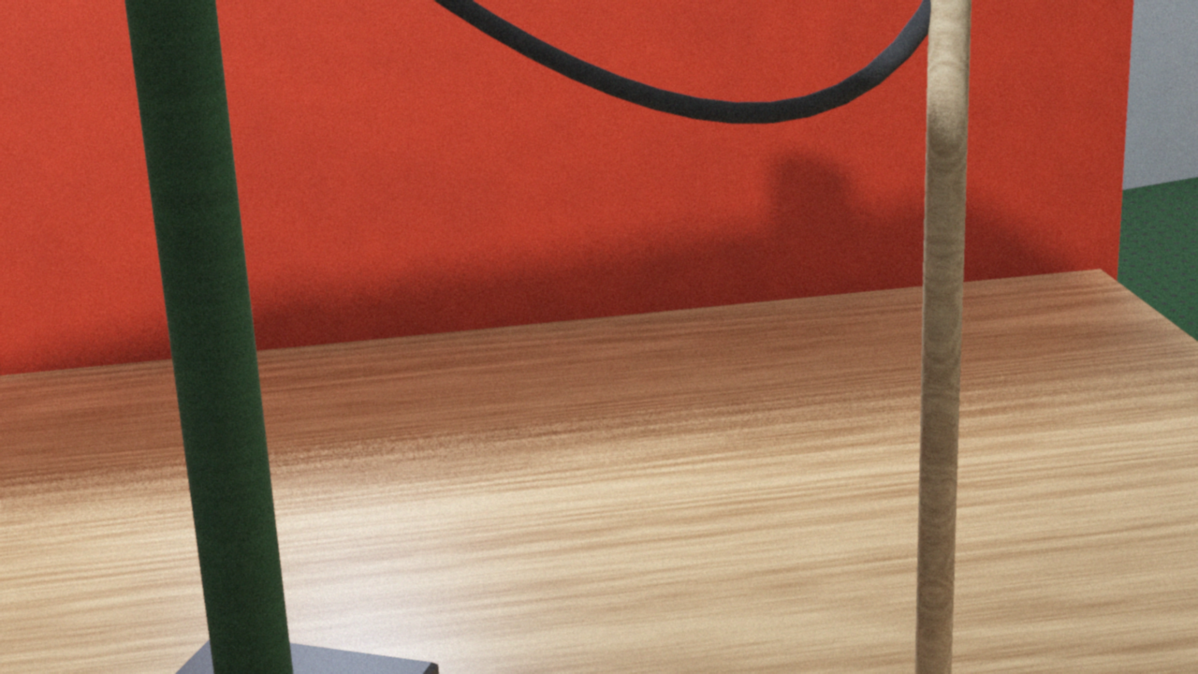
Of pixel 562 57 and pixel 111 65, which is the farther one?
pixel 111 65

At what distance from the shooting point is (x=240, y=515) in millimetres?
674

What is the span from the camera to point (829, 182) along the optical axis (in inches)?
45.81

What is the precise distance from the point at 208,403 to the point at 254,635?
0.310 ft

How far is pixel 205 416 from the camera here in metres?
0.660

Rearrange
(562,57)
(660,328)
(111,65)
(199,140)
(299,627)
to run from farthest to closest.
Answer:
(660,328) → (111,65) → (299,627) → (199,140) → (562,57)

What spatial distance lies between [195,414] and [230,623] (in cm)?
8.5

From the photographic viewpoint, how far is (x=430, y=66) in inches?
43.18

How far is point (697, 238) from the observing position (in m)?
1.162

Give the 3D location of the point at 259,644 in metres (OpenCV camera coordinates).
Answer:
(-0.127, 0.115, 0.694)

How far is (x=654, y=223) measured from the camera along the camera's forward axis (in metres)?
1.154

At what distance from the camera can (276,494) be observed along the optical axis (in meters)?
0.945

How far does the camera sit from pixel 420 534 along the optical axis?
2.941 ft

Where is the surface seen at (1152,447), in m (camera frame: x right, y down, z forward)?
(0.285, 0.057, 0.954)

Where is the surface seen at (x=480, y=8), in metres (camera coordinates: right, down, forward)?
(-0.038, -0.104, 0.587)

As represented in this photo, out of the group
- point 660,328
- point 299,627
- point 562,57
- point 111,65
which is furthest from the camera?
point 660,328

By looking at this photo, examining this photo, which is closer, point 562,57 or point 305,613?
point 562,57

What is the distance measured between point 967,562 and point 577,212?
0.391 m

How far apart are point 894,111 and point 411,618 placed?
50.4cm

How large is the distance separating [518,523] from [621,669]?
0.148 meters

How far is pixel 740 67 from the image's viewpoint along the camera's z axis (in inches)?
44.43

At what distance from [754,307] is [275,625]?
0.542m
